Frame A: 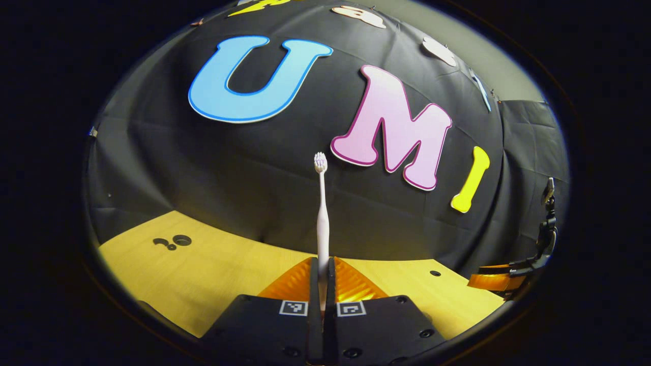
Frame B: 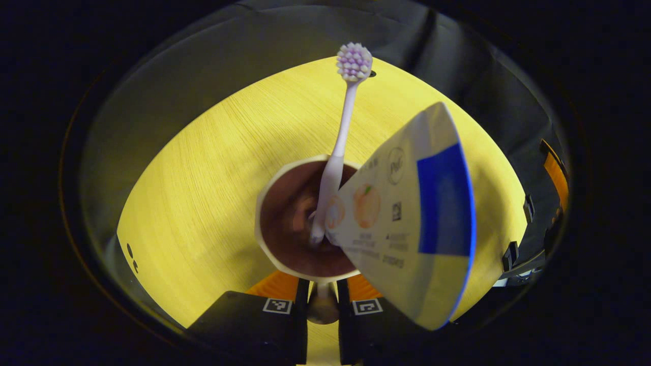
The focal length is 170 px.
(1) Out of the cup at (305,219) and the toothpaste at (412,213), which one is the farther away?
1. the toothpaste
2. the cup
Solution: 2
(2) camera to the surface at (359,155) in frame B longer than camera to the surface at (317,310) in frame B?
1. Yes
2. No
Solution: 1
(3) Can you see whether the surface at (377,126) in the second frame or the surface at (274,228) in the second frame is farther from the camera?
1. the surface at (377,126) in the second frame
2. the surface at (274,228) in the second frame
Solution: 1
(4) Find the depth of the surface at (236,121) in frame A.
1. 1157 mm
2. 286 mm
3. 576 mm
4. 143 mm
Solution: 2
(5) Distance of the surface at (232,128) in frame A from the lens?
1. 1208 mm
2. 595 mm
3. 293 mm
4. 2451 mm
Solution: 3
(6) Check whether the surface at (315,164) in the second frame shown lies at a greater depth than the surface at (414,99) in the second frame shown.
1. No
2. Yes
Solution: 1
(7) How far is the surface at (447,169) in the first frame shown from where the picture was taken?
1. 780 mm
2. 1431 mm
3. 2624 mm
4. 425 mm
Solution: 4
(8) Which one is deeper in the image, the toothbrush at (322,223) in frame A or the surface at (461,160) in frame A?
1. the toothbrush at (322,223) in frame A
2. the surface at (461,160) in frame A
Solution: 2
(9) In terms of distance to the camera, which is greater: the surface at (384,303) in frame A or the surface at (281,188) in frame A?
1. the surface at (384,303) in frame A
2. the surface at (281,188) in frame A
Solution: 2
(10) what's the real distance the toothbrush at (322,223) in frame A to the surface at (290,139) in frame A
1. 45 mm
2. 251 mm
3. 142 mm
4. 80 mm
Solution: 2
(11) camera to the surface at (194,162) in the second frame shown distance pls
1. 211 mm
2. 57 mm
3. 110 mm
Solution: 1
